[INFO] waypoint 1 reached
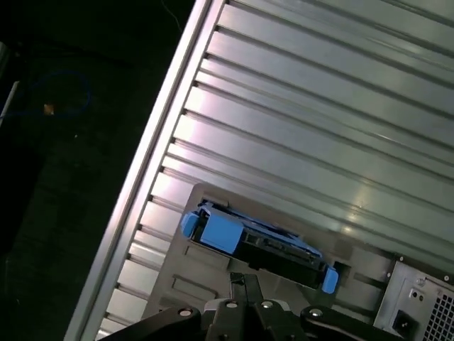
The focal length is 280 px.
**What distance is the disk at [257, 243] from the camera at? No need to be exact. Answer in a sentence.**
It's roughly 8 inches from the lens.

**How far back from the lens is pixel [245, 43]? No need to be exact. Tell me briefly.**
About 14 inches.

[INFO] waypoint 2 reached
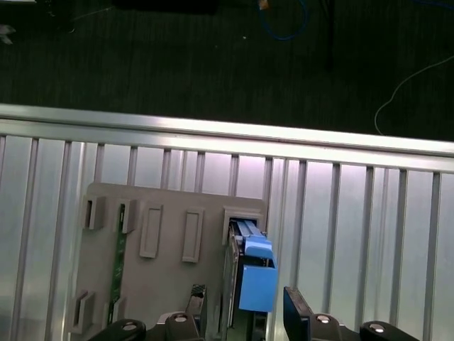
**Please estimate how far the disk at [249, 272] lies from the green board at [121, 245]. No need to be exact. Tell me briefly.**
About 7 inches, straight-line.

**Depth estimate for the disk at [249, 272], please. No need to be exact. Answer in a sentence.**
It's roughly 7 inches from the lens.

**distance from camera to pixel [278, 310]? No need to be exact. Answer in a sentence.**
That's 13 inches.

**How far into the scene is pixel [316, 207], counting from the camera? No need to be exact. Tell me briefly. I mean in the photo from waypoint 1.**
Depth: 14 inches.

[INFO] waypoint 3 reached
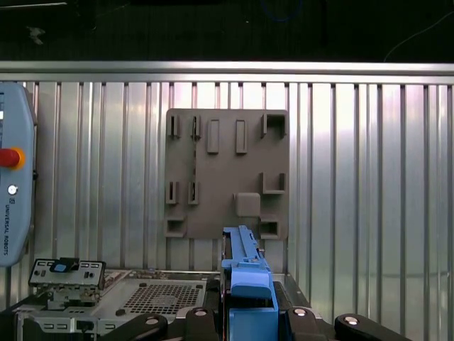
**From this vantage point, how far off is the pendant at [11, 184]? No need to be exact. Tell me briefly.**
About 17 inches.

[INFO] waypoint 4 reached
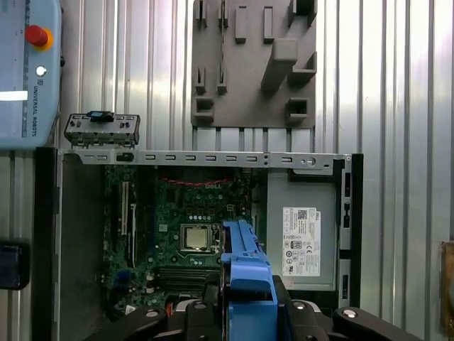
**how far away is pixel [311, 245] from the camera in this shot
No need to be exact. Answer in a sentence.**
The depth is 12 inches.

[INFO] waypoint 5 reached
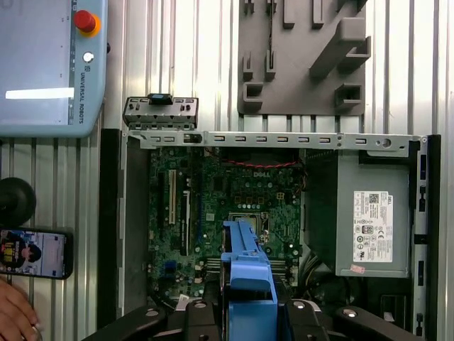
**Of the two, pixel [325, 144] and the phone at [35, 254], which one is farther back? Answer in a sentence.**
That would be the phone at [35, 254].

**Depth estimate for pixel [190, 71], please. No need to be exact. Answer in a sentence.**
Its depth is about 18 inches.

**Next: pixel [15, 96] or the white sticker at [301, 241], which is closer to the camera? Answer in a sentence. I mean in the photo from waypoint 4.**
The white sticker at [301, 241] is nearer.

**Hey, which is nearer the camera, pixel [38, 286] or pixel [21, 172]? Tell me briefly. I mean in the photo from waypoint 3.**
Looks like pixel [38, 286].

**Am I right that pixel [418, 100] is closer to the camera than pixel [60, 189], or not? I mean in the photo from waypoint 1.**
yes

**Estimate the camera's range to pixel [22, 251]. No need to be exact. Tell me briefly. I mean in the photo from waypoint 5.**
Approximately 18 inches.

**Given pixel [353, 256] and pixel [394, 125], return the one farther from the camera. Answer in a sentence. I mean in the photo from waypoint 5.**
I think pixel [394, 125].

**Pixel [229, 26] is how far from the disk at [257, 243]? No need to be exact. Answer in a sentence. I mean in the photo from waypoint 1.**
It comes to 12 inches.

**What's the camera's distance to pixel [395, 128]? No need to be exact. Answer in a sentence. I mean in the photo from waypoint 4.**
Its depth is about 19 inches.

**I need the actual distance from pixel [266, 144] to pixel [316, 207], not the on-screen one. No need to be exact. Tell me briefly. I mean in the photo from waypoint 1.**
4 inches

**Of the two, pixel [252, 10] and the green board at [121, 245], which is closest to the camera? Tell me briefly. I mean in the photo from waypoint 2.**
Should be the green board at [121, 245].

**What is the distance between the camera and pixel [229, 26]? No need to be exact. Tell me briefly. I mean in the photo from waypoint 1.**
Somewhere near 14 inches.

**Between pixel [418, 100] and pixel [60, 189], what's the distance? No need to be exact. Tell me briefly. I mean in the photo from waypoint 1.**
approx 48 inches

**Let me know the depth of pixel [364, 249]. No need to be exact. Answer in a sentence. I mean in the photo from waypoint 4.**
The camera is 19 inches from pixel [364, 249].

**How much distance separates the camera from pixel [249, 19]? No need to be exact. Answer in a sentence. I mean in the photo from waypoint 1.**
That's 14 inches.

